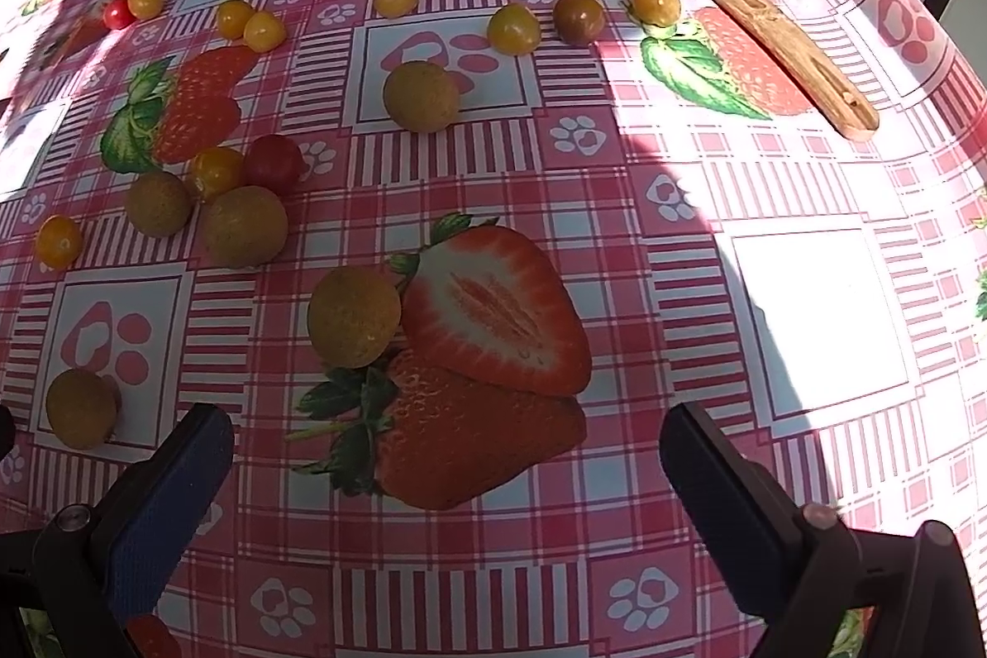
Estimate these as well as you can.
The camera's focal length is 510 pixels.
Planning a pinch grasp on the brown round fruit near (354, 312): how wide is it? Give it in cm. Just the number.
2.5
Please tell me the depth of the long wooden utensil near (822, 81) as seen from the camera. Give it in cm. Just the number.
16.7
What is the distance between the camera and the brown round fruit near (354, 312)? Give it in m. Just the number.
0.132
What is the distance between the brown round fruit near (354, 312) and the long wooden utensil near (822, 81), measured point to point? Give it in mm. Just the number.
214
